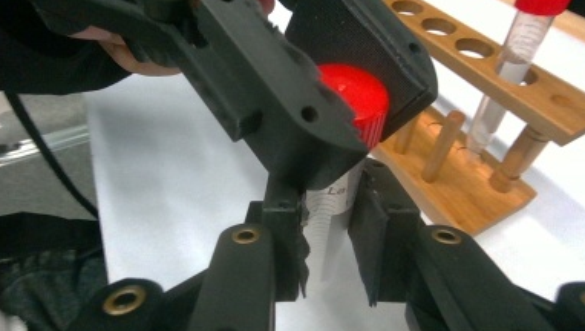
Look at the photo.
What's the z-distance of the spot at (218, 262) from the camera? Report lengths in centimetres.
6.4 centimetres.
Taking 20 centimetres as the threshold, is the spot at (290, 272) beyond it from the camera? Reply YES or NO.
NO.
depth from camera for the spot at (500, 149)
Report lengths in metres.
0.265 metres.
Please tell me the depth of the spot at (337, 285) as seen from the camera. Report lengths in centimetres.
19.6 centimetres.
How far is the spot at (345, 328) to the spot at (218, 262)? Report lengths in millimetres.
144 millimetres.
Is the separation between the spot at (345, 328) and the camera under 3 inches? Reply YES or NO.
NO.
